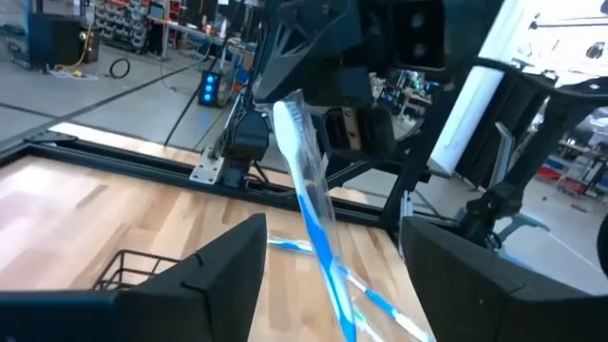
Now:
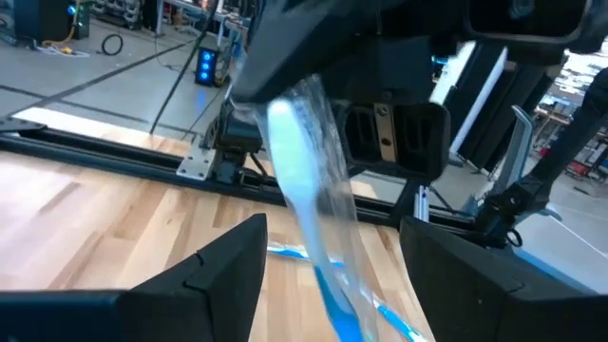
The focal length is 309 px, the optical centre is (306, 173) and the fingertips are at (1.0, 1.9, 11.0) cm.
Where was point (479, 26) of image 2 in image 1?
[403, 60]
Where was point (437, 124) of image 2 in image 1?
[384, 121]
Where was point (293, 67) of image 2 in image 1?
[287, 84]
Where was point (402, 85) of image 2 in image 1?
[354, 94]
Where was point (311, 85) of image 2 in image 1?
[297, 95]
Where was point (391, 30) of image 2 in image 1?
[348, 62]
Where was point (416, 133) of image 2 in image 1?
[372, 128]
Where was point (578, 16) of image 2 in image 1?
[442, 55]
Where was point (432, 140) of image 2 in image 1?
[380, 131]
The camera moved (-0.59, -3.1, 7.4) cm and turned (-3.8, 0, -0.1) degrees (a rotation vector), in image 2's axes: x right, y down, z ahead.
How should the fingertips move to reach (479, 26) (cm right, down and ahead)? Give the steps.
In image 1: (403, 60)
Lens distortion: small
With the camera's turn undone = (403, 60) rotated by (3.8, 0, 0.1) degrees = (406, 36)
Shift in x = 406 − 479 = -73 px
Pixels from centre = 406 − 306 = 100 px
Depth = (focal length × move right − pixels from centre × move ahead) / shift = (309 × (-0.59) − 100 × 7.4) / (-73) = (-182.31 − 740) / (-73) = -922.31 / (-73) = 12.6 cm
Right of the camera = (x − centre x) × depth / focal length = (479 − 306) × 12.6 / 309 = 7.1 cm
Down from the camera = (y − centre y) × depth / focal length = (26 − 173) × 12.6 / 309 = -6.0 cm
From the fingertips = (right, down, depth) − fingertips = (7.1, -6.0, 12.6) − (1.0, 1.9, 11.0) = (6.1, -7.9, 1.6) cm
Is that point where the fingertips would close? no
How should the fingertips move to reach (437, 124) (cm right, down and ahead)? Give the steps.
In image 1: (384, 121)
Lens distortion: small
With the camera's turn undone = (384, 121) rotated by (3.8, 0, 0.1) degrees = (385, 100)
Shift in x = 385 − 437 = -52 px
Pixels from centre = 385 − 306 = 79 px
Depth = (focal length × move right − pixels from centre × move ahead) / shift = (309 × (-0.59) − 79 × 7.4) / (-52) = (-182.31 − 584.6) / (-52) = -766.91 / (-52) = 14.7 cm
Right of the camera = (x − centre x) × depth / focal length = (437 − 306) × 14.7 / 309 = 6.2 cm
Down from the camera = (y − centre y) × depth / focal length = (124 − 173) × 14.7 / 309 = -2.3 cm
From the fingertips = (right, down, depth) − fingertips = (6.2, -2.3, 14.7) − (1.0, 1.9, 11.0) = (5.2, -4.2, 3.7) cm
Is that point where the fingertips would close? no
